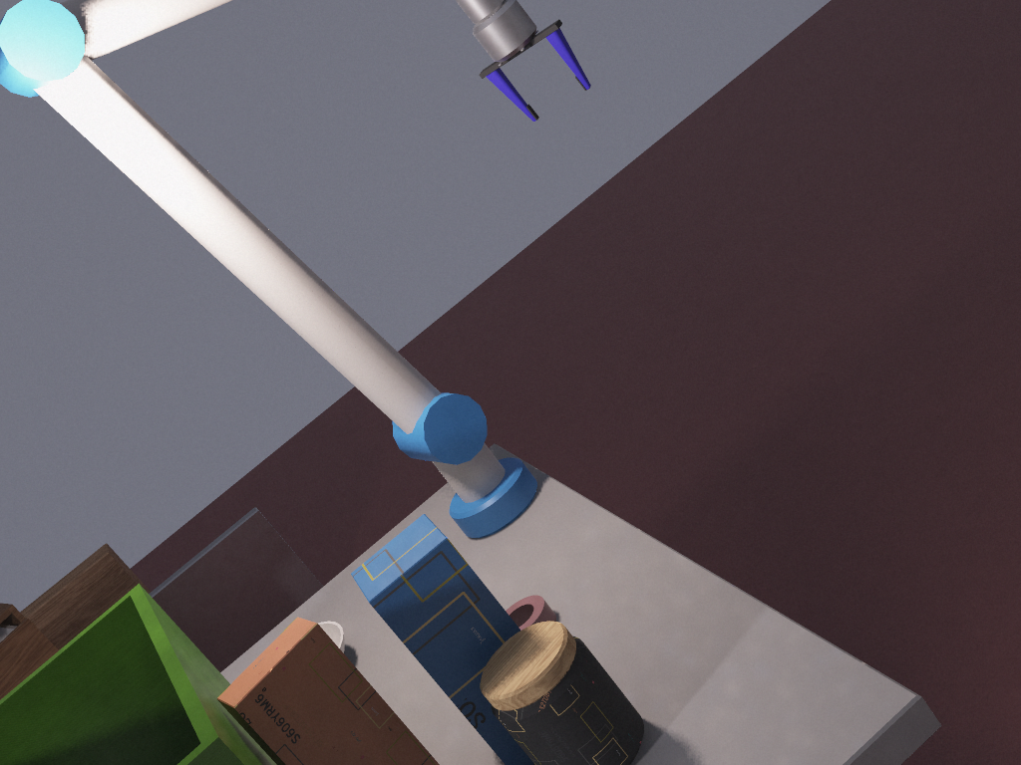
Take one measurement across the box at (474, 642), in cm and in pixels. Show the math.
Real size ≈ 7.1 cm
Opposite edges: (432, 677), (508, 614)
Apparent size = √((508 − 432)² + (677 − 614)²) = 99 px
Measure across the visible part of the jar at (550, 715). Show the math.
Real size ≈ 7.8 cm
Opposite edges: (517, 742), (606, 672)
Apparent size = √((606 − 517)² + (742 − 672)²) = 113 px
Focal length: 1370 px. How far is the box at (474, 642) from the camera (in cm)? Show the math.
Distance = focal length × real size / apparent size = 1370 × 7.1 / 99 = 98.3 cm
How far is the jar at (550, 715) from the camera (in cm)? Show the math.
Distance = focal length × real size / apparent size = 1370 × 7.8 / 113 = 94.6 cm
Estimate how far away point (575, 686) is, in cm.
93.1
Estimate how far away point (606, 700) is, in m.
0.95
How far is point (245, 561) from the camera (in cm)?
374.7
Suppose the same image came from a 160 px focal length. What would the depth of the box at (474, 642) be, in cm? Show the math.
Distance = focal length × real size / apparent size = 160 × 7.1 / 99 = 11.5 cm
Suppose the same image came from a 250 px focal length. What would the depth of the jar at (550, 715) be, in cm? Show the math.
Distance = focal length × real size / apparent size = 250 × 7.8 / 113 = 17.3 cm
